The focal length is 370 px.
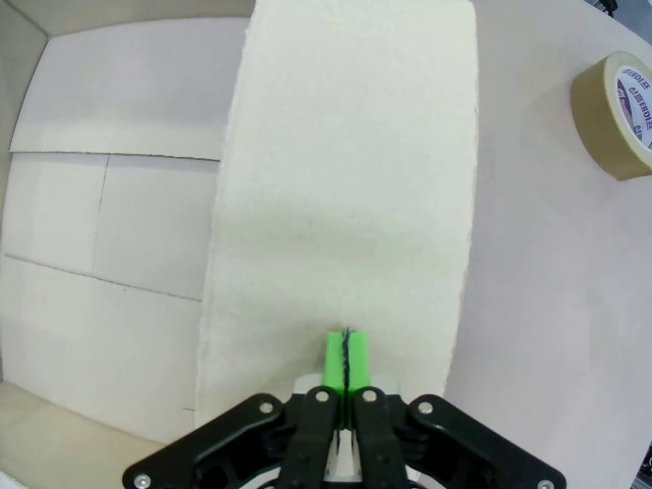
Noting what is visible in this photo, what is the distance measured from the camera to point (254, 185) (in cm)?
13.8

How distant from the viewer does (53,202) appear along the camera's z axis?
239 mm

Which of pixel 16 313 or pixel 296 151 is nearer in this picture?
pixel 296 151

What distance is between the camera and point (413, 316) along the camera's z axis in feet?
0.467

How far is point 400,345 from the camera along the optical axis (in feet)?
0.467

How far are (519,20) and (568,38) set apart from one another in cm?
6.0

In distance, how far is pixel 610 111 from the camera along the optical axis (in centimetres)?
20.6

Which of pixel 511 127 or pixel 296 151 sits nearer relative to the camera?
pixel 296 151

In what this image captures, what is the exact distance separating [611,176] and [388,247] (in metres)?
0.269

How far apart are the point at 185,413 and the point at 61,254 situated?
6.36 inches

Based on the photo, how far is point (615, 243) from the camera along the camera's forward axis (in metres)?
0.253

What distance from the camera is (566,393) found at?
25.3cm

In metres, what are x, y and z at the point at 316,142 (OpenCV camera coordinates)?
(-0.004, -0.044, 0.139)

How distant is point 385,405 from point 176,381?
0.659 ft

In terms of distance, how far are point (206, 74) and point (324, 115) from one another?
6.25 inches

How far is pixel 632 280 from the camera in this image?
254mm

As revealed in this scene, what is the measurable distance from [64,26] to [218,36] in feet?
0.540

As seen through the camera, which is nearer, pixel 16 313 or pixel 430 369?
pixel 430 369

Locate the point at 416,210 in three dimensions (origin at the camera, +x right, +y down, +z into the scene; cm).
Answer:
(3.5, -1.7, 14.1)

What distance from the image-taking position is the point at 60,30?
22.8 cm

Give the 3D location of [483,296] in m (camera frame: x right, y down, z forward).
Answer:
(0.115, 0.031, 0.250)
